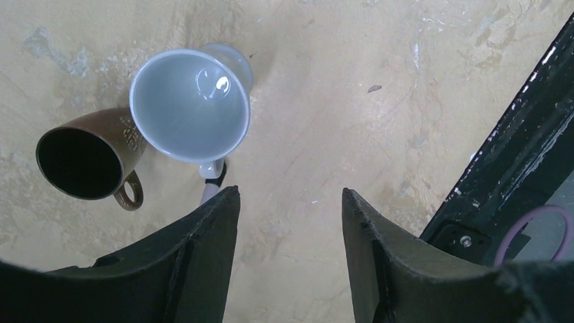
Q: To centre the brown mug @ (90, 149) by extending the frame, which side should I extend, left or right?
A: left
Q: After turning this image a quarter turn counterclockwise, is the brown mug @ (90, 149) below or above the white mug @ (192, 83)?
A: below
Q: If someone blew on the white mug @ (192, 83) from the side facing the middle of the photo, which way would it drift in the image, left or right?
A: left
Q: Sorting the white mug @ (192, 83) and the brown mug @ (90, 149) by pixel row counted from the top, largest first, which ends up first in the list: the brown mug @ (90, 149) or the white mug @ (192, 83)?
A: the brown mug
